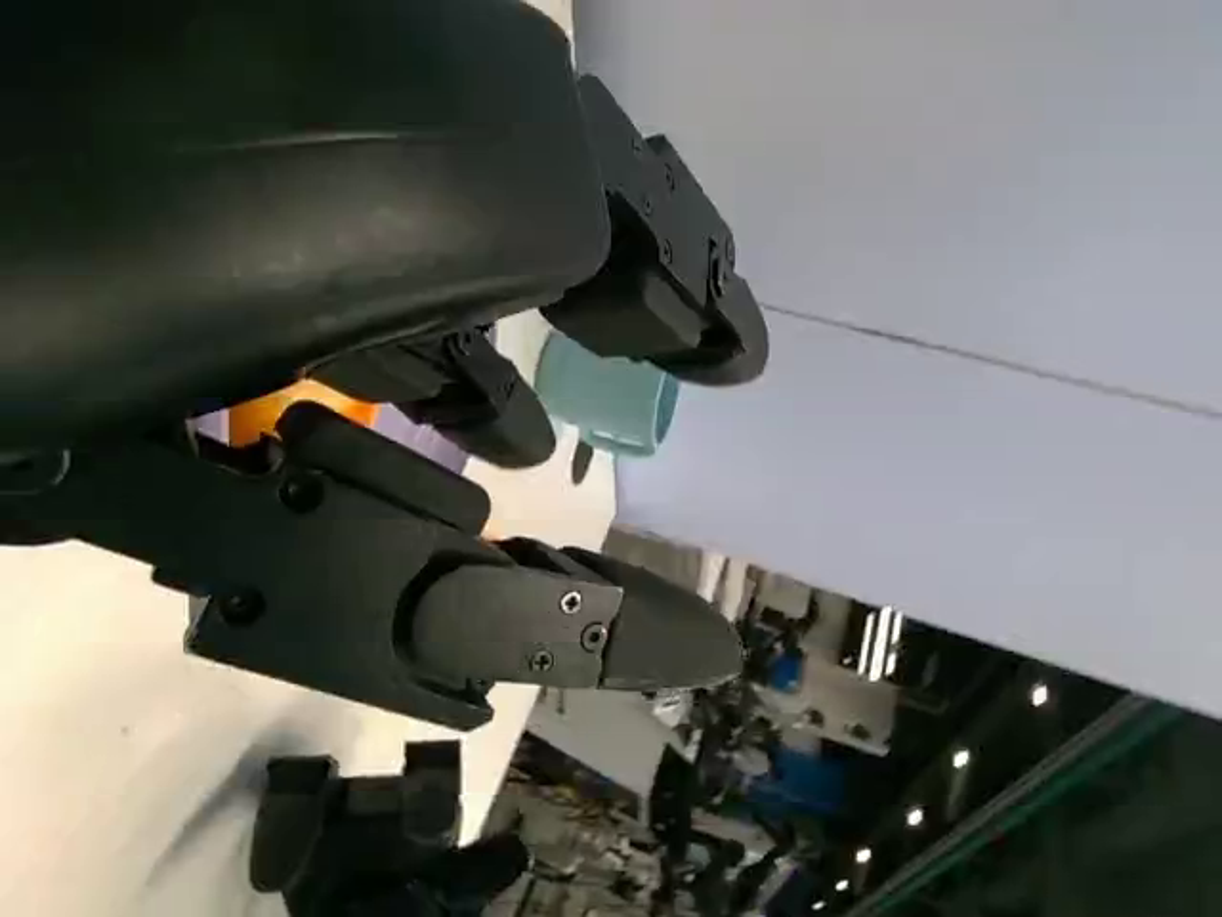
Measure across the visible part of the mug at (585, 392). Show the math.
Real size ≈ 10.6 cm
Edges: (538, 376), (671, 422)
Apparent size = sqrt((671 - 538)^2 + (422 - 376)^2) = 141 px
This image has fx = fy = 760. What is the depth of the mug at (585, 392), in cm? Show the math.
Depth = focal length * real size / apparent size = 760 * 10.6 / 141 = 57.1 cm
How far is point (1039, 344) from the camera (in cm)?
53.1
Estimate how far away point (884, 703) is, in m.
4.45
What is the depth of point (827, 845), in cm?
438.7
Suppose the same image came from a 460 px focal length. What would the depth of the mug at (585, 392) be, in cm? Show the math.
Depth = focal length * real size / apparent size = 460 * 10.6 / 141 = 34.6 cm
